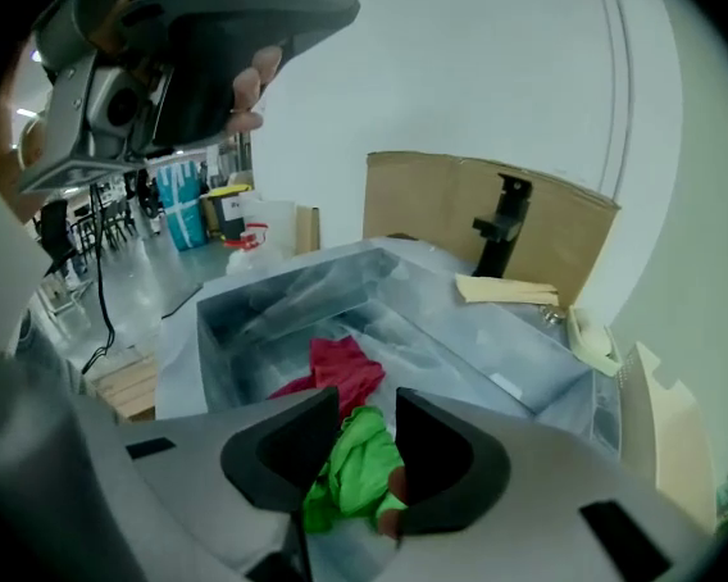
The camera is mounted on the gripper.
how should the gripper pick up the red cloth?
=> pinch a raised fold of the fabric between the jaws and lift it slowly so it doesn't slip out.
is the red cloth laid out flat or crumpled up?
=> it's crumpled up in a loose heap.
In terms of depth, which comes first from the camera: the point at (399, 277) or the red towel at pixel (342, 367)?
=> The red towel at pixel (342, 367).
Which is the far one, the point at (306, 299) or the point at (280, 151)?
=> The point at (280, 151).
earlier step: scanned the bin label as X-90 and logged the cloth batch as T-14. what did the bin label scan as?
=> the bin label scanned as X-90.
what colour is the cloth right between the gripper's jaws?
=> bright green
